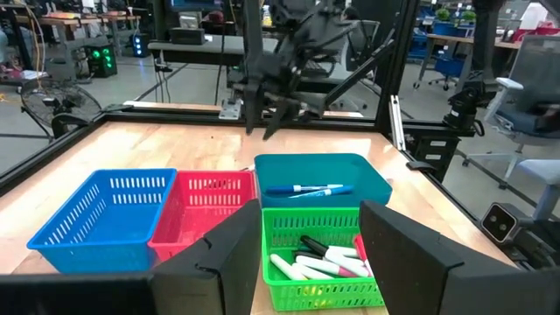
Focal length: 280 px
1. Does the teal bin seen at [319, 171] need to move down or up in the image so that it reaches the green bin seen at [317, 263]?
down
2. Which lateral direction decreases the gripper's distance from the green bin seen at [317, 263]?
right
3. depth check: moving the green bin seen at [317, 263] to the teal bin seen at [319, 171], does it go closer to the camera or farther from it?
farther
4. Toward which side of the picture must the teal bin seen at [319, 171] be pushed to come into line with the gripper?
left
